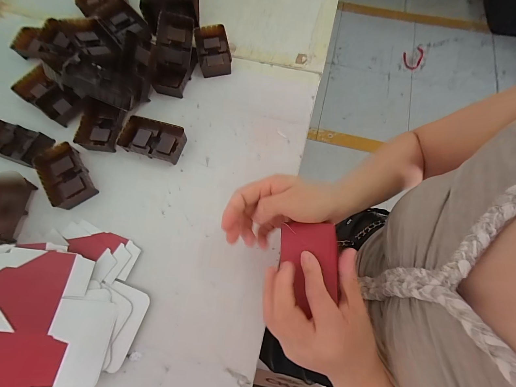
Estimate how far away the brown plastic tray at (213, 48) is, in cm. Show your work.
Edges: (208, 25), (217, 76)
Physical span: about 9.6 cm
Span in pixels = sqrt((217 - 208)^2 + (76 - 25)^2) = 52 px
Focal length: about 240 px
Distance = focal length * physical span / span in pixels = 240 * 9.6 / 52 = 44.3 cm
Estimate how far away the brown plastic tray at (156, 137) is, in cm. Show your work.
Edges: (122, 129), (184, 147)
Physical span: about 10.4 cm
Span in pixels = sqrt((184 - 122)^2 + (147 - 129)^2) = 65 px
Distance = focal length * physical span / span in pixels = 240 * 10.4 / 65 = 38.4 cm
